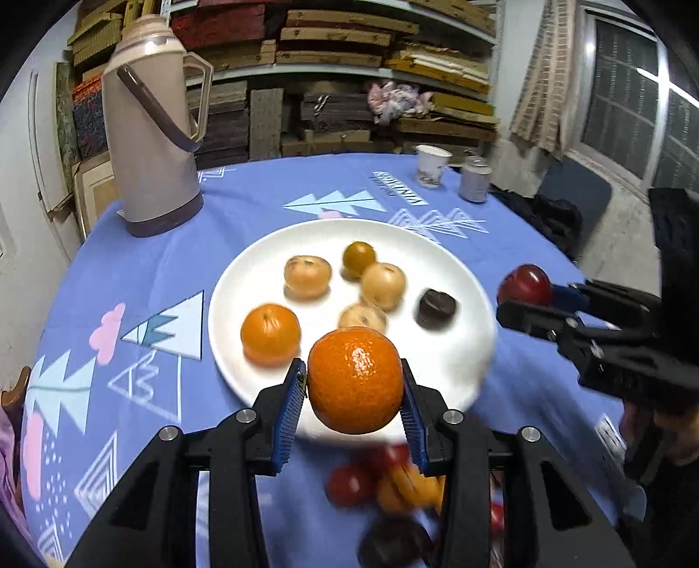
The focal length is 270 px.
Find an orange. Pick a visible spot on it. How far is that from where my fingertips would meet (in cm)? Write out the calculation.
Where the fingertips would meet: pixel (350, 367), depth ≈ 13.1 cm
Orange: pixel (355, 371), depth ≈ 8.9 cm
Forward = object depth − fingertip depth = 8.9 − 13.1 = -4.2 cm
Right of the fingertips ≈ 0.2 cm
Down from the fingertips ≈ -1.0 cm
Distance = √(forward² + right² + down²) = √((-4.2)² + 0.2² + (-1.0)²) = 4.3 cm
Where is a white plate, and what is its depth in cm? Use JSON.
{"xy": [450, 359], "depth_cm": 22.2}
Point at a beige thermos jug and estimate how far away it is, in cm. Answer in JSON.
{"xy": [161, 123], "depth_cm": 24.4}
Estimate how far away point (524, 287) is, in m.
0.138
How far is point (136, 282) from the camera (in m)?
0.270
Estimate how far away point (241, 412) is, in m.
0.077
